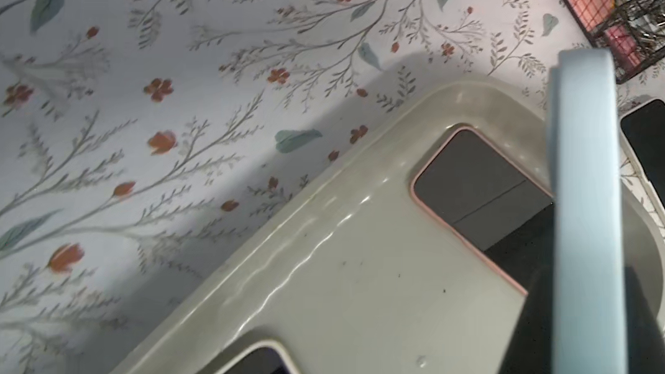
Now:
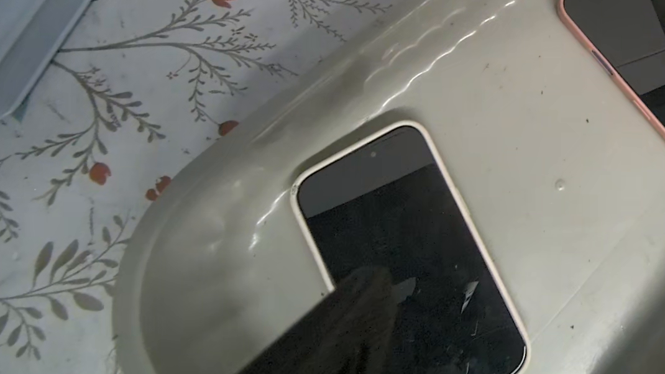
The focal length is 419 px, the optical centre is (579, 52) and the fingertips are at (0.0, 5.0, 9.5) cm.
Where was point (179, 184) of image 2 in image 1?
out of view
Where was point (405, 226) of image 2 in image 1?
out of view
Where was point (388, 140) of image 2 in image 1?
[241, 366]
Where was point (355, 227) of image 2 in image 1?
out of view
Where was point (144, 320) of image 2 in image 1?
out of view
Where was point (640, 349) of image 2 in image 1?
out of view
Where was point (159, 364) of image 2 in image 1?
out of view
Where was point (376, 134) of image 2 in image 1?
[230, 364]
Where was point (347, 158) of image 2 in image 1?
out of view
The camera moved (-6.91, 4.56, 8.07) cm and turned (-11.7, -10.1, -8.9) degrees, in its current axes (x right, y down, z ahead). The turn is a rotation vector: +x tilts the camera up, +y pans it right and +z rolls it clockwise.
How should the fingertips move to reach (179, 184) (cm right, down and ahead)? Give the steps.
In image 1: out of view, so can't triangulate
Estimated depth ≈ 17.1 cm
Right of the camera ≈ -16.4 cm
Down from the camera ≈ 5.1 cm
From the fingertips = (right, down, depth) − fingertips = (-16.4, 5.1, 17.1) − (0.0, 5.0, 9.5) = (-16.4, 0.1, 7.6) cm
Would the fingertips close on that exact spot? no
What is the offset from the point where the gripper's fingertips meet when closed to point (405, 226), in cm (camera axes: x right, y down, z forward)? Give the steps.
In image 1: out of view, so can't triangulate
Estimated depth ≈ 23.3 cm
Right of the camera ≈ -9.7 cm
Down from the camera ≈ 9.1 cm
From the fingertips = (right, down, depth) − fingertips = (-9.7, 9.1, 23.3) − (0.0, 5.0, 9.5) = (-9.7, 4.1, 13.8) cm
Would the fingertips close on that exact spot? no
